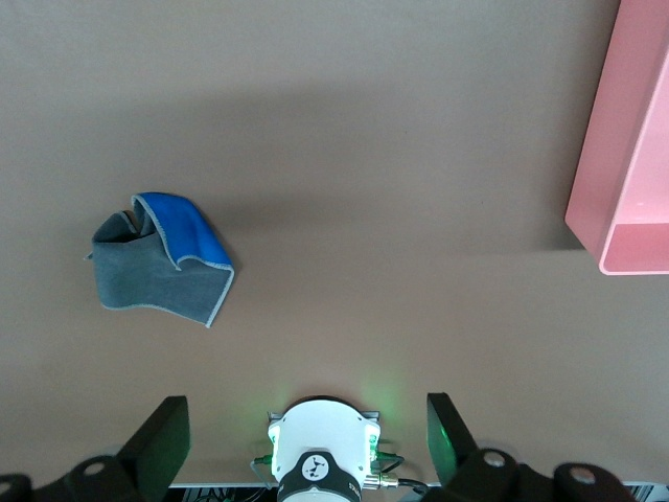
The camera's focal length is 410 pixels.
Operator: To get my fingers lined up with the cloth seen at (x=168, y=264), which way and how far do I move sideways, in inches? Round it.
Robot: Left by 8 in
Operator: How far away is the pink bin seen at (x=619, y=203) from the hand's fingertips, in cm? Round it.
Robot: 37 cm
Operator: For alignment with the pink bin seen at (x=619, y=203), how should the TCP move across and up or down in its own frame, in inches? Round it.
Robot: Right by 11 in; up by 3 in
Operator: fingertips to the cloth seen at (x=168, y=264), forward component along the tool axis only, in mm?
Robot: 355 mm
